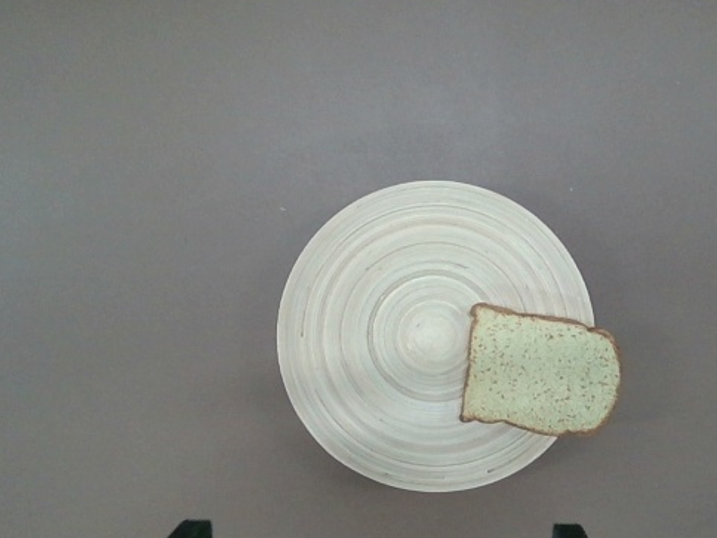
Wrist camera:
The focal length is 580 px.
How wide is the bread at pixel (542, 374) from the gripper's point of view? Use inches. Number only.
5.5
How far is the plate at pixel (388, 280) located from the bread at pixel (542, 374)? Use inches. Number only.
6.7
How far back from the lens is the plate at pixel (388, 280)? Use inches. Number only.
22.0
